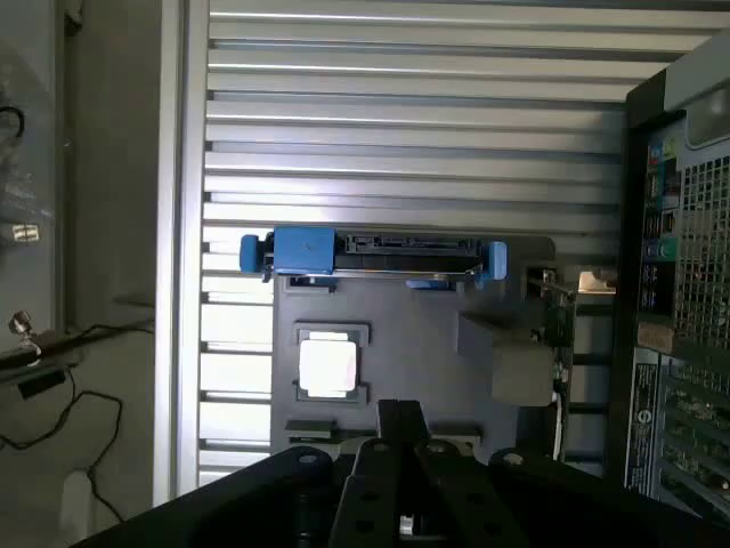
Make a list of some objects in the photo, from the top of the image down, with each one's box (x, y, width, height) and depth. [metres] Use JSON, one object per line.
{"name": "metal bracket", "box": [292, 322, 78, 25], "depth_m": 0.336}
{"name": "white square chip", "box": [299, 339, 58, 58], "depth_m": 0.335}
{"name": "black cable", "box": [0, 370, 124, 153], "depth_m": 1.225}
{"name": "metal bracket", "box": [292, 380, 78, 26], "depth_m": 0.339}

